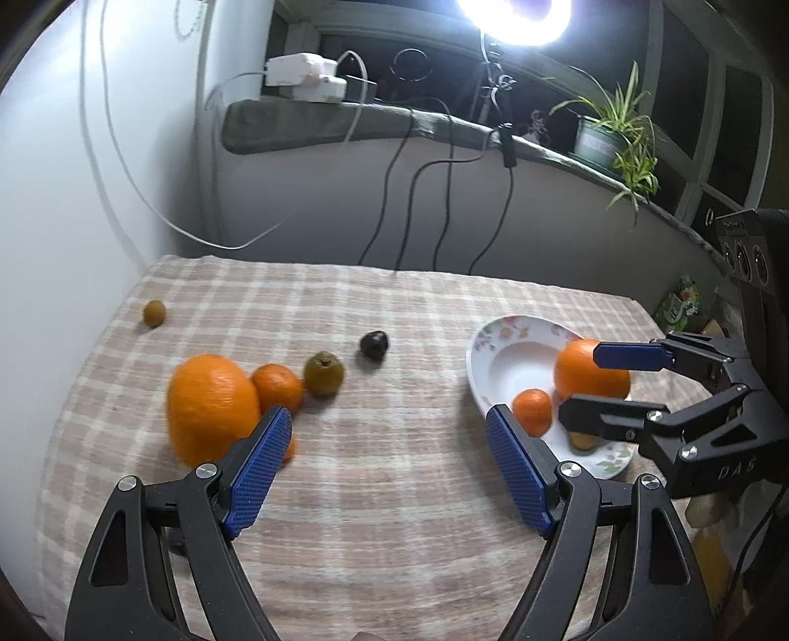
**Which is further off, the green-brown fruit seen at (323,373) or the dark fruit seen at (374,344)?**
dark fruit

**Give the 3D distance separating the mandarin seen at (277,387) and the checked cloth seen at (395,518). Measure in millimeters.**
112

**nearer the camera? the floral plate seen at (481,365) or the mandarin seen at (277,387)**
mandarin

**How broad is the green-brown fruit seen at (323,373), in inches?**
1.2

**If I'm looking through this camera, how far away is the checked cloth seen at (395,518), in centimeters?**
15.9

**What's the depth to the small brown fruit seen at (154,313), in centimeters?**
23.2

